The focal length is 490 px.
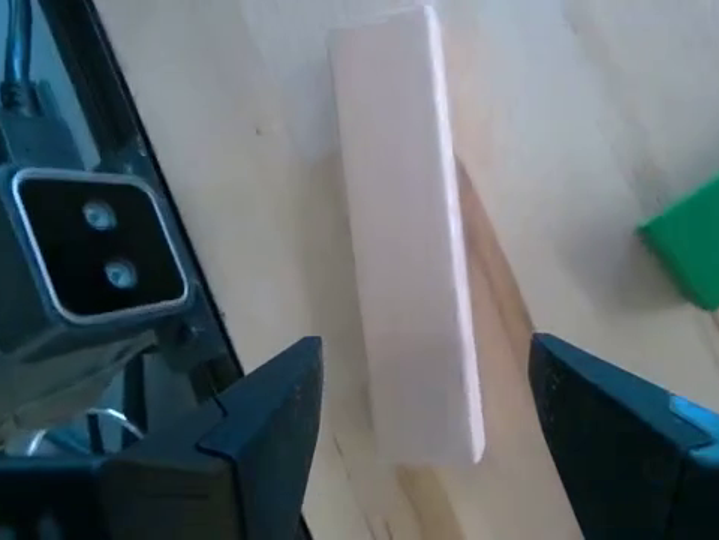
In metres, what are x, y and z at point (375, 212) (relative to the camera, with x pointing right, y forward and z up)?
(0.004, 0.134, 0.016)

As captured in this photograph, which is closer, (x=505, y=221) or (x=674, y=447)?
(x=674, y=447)

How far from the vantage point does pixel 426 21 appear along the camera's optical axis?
0.404 feet

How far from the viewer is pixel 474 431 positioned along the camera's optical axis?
0.129 metres

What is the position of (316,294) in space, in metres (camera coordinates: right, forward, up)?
(-0.013, 0.151, -0.008)

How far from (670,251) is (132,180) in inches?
5.89

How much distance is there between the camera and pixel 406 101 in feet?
0.418

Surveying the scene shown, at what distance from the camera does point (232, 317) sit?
0.162 metres

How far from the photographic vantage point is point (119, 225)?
143 millimetres

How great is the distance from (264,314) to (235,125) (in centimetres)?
6.1

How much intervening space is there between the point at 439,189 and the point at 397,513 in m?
0.097

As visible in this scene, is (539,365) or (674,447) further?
(539,365)

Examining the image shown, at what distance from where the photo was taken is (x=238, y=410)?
7.1 centimetres

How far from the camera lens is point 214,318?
0.165 m

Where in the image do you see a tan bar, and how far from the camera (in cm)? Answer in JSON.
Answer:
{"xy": [406, 255], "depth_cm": 13.3}

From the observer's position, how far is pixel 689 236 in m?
0.106
